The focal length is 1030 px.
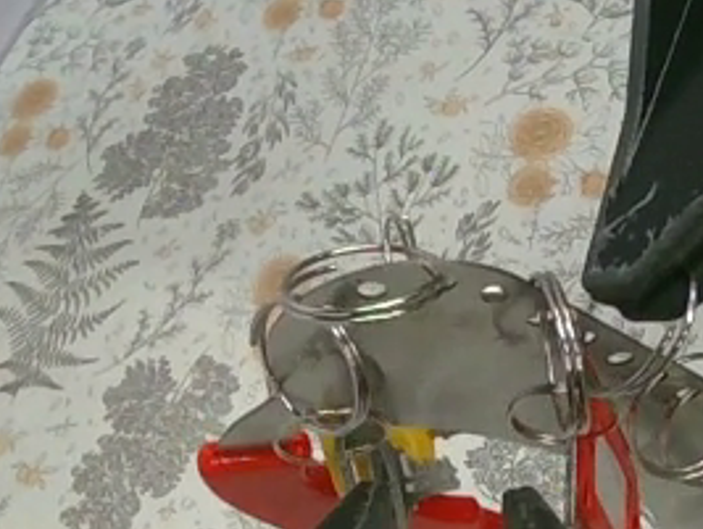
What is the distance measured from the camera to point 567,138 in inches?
24.43

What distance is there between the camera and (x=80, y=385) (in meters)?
0.644

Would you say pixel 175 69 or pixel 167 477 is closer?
pixel 167 477

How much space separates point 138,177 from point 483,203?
252 mm

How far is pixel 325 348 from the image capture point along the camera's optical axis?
0.503 feet

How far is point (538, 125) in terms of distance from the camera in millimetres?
634

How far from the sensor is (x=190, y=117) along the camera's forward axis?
2.451 feet

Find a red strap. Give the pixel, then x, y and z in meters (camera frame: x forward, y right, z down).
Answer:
(267, 477), at (0.182, -0.015, 0.038)

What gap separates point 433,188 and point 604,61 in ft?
0.442

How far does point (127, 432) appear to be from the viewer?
2.000 feet

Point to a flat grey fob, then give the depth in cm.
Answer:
(425, 327), 15.0 cm

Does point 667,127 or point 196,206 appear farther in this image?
point 196,206

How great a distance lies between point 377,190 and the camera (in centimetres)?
64.9

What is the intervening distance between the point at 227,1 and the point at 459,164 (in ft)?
0.878

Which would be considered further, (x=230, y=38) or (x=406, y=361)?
(x=230, y=38)

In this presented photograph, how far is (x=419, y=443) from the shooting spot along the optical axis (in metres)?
0.161

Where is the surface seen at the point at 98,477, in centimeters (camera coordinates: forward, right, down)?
(59.9, -14.5, 12.4)

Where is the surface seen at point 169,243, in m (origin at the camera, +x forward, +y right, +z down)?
(0.685, -0.116, -0.012)

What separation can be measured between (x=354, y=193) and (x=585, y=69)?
0.164 metres
